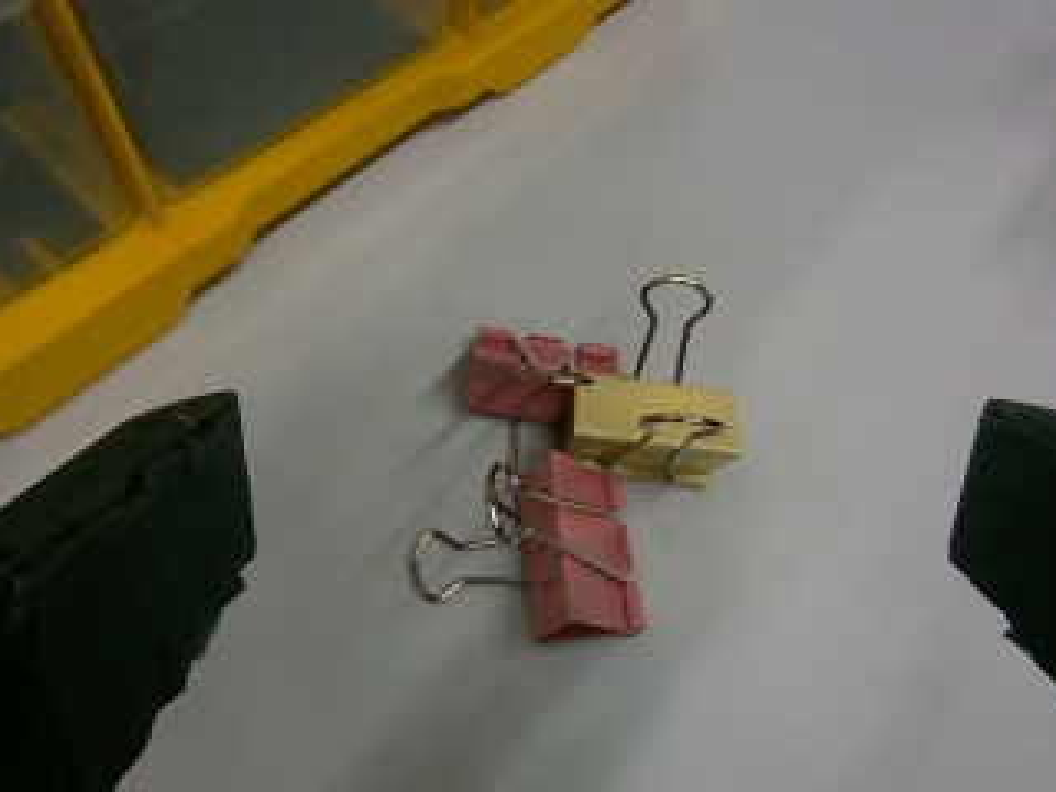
Give the true size of the pink clip seen at (585, 602) along its longest axis. Reply in plain English. -> From one end to the other, the pink clip seen at (585, 602) is roughly 4.1 cm.
how wide the pink clip seen at (585, 602) is? Reply in plain English. -> Width-wise, the pink clip seen at (585, 602) comes in at 2.5 cm.
If you measured straight from the yellow binder clip seen at (655, 430) to the pink clip seen at (585, 602) with a ruler, what would you get? Reply in plain English. -> The yellow binder clip seen at (655, 430) and the pink clip seen at (585, 602) are 4.4 cm apart.
